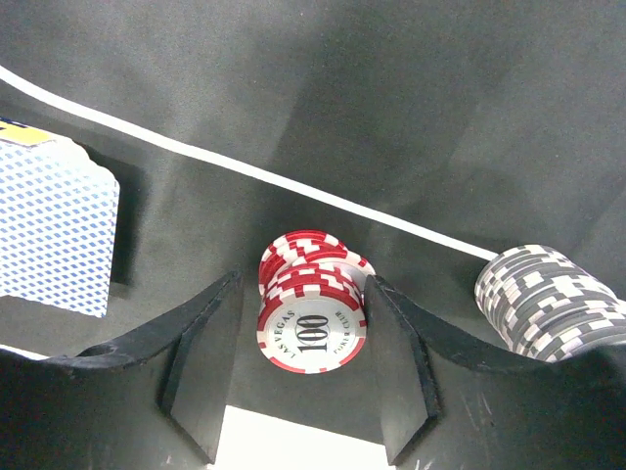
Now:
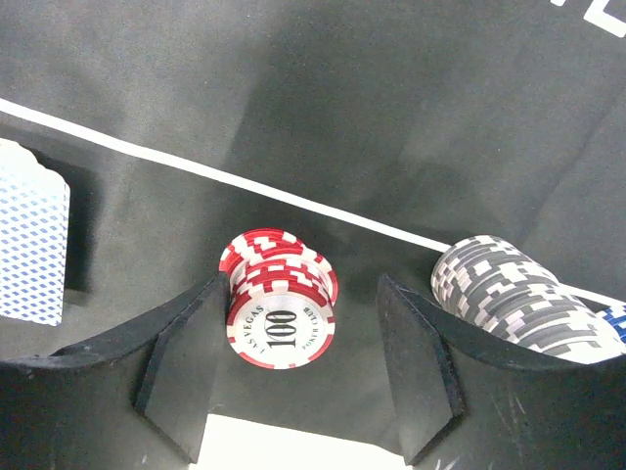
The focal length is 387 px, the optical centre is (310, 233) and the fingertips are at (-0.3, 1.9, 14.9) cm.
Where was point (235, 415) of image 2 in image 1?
[268, 414]
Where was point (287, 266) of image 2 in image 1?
[318, 270]
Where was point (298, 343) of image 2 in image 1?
[330, 347]
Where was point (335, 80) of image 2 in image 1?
[387, 81]
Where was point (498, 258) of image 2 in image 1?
[551, 269]
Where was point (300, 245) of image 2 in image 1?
[343, 248]
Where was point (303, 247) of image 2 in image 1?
[346, 250]
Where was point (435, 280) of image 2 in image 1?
[480, 289]
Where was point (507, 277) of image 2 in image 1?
[561, 291]
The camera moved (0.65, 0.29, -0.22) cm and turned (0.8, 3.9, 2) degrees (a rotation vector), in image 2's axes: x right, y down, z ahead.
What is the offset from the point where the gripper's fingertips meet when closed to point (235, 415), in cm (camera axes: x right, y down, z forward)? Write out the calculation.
Match in image 1: (268, 414)
Lens distortion: small
With the camera's turn undone = (268, 414) rotated by (-0.8, -3.9, -2) degrees = (247, 424)
Parallax in x = 247 - 235 = 12 px
Pixels from centre = 247 - 310 = -63 px
Depth = (focal length * move right - pixels from centre * move ahead) / parallax = (387 * 0.65 - (-63) * (-0.22)) / 12 = (251.55 - 13.86) / 12 = 237.69 / 12 = 19.8 cm
Right of the camera = (x - centre x) * depth / focal length = (235 - 310) * 19.8 / 387 = -3.8 cm
Down from the camera = (y - centre y) * depth / focal length = (415 - 233) * 19.8 / 387 = 9.3 cm
Offset = (right, down, depth) - fingertips = (-3.8, 9.3, 19.8) - (-0.3, 1.9, 14.9) = (-3.5, 7.4, 4.9) cm
If I closed now, would that point be between the fingertips? no
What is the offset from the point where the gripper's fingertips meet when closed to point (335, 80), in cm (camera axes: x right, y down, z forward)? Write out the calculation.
Match in image 1: (387, 81)
Lens distortion: small
With the camera's turn undone = (387, 81) rotated by (-0.8, -3.9, -2) degrees = (354, 87)
Parallax in x = 354 - 335 = 19 px
Pixels from centre = 354 - 310 = 44 px
Depth = (focal length * move right - pixels from centre * move ahead) / parallax = (387 * 0.65 - 44 * (-0.22)) / 19 = (251.55 - (-9.68)) / 19 = 261.23 / 19 = 13.7 cm
Right of the camera = (x - centre x) * depth / focal length = (335 - 310) * 13.7 / 387 = 0.9 cm
Down from the camera = (y - centre y) * depth / focal length = (80 - 233) * 13.7 / 387 = -5.4 cm
Offset = (right, down, depth) - fingertips = (0.9, -5.4, 13.7) - (-0.3, 1.9, 14.9) = (1.2, -7.3, -1.2) cm
If I closed now, would that point be between the fingertips? no
